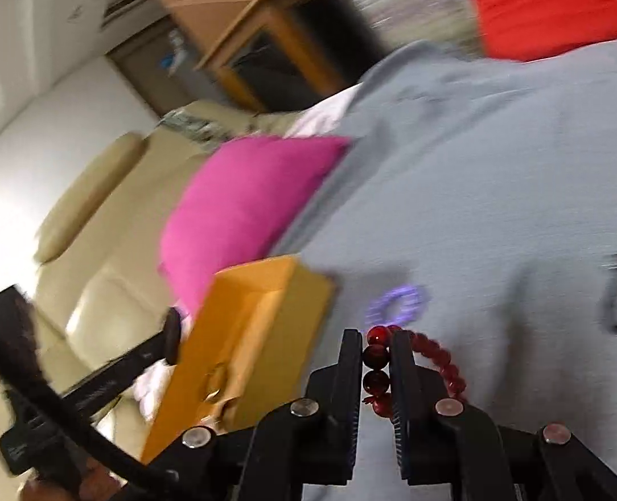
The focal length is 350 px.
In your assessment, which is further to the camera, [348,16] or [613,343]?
[348,16]

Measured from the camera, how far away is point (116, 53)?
12.060 ft

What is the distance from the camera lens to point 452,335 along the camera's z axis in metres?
0.250

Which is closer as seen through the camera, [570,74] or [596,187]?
[596,187]

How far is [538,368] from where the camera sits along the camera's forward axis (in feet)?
0.589

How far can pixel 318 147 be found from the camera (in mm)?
579

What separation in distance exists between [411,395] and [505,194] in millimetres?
296

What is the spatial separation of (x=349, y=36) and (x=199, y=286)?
3.018ft

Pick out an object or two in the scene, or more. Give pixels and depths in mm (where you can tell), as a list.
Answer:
- red bead bracelet (435, 356)
- grey bedspread (592, 165): 242 mm

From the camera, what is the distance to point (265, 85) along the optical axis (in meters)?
1.111

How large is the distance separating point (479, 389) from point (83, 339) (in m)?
0.906

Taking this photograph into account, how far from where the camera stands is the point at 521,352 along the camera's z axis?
0.196 metres

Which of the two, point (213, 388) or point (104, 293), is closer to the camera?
point (213, 388)

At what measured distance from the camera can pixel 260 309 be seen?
1.552 ft

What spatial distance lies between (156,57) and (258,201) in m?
4.824

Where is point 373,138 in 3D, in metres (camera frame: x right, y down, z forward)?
(0.110, -0.196, 0.583)

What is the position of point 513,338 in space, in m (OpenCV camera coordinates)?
(0.140, 0.063, 0.208)

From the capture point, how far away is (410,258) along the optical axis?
0.349 m
